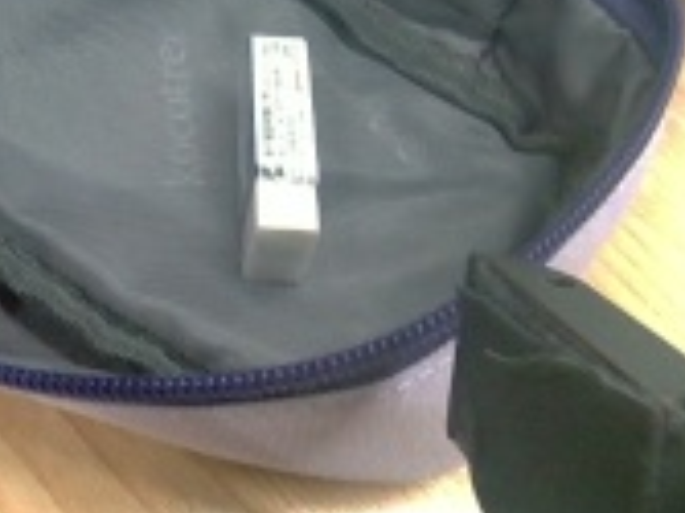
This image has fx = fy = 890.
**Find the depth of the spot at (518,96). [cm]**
19.4 centimeters.

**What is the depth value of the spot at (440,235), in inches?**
6.8 inches.

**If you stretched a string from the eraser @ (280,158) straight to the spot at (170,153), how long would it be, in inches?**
1.1 inches.

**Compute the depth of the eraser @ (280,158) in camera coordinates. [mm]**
152 millimeters.

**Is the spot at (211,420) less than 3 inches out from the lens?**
No.

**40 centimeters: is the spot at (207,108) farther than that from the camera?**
No.

